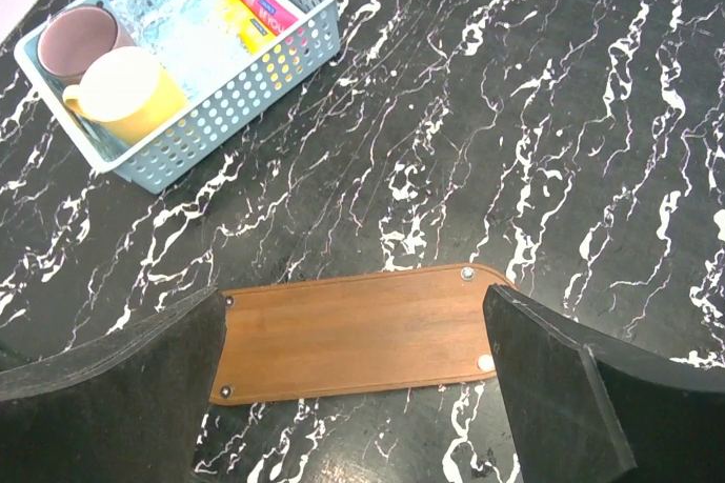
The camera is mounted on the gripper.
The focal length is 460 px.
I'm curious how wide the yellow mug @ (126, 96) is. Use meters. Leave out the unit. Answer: 0.076
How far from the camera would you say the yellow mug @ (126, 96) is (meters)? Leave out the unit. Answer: 0.408
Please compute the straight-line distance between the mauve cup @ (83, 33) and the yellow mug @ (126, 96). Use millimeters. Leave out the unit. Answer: 125
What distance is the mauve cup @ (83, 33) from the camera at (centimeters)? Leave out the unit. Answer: 46.4
